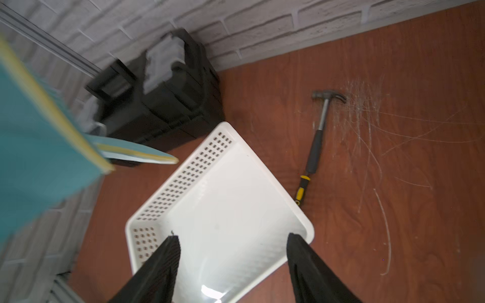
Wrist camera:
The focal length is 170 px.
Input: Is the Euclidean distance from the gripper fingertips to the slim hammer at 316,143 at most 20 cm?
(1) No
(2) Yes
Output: 1
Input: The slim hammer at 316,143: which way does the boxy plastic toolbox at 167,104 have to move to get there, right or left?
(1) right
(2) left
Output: 1
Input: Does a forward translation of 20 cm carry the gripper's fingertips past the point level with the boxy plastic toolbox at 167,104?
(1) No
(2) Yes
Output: 1
